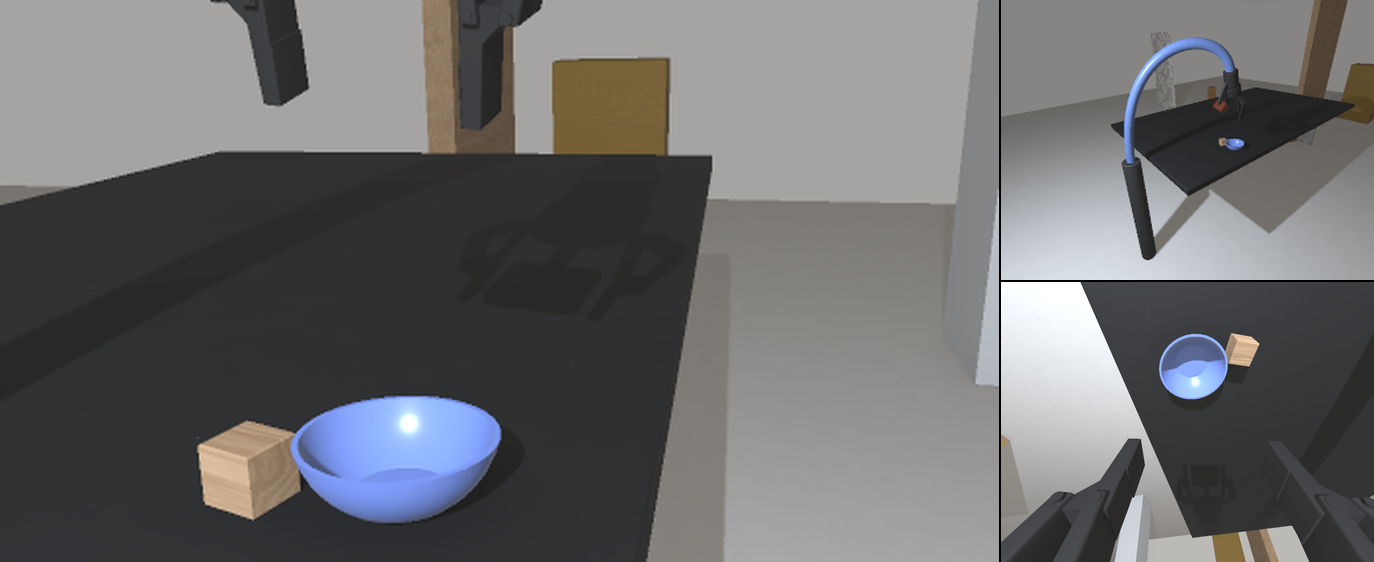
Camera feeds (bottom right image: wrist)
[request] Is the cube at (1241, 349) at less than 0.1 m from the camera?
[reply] No
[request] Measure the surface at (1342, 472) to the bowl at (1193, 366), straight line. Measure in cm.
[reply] Approx. 70.9 cm
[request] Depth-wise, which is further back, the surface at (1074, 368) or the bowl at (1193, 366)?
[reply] The surface at (1074, 368)
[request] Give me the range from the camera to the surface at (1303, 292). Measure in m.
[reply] Approx. 0.208 m
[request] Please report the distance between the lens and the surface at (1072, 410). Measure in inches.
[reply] Approx. 43.2 in
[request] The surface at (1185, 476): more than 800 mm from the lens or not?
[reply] No
